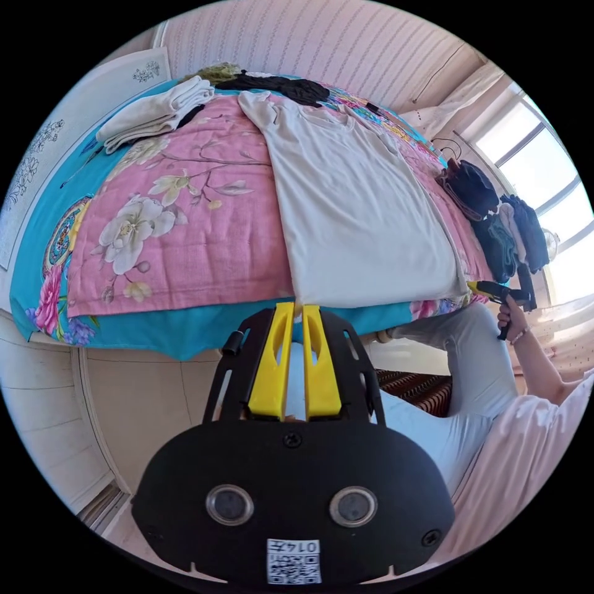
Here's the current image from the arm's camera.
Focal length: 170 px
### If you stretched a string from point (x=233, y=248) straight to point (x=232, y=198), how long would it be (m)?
0.09 meters

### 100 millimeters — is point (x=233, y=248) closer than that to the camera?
nope

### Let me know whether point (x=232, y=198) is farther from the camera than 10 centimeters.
yep

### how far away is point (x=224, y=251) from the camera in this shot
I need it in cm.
23 centimeters

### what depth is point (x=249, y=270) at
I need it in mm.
246 millimeters

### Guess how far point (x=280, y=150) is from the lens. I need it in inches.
12 inches

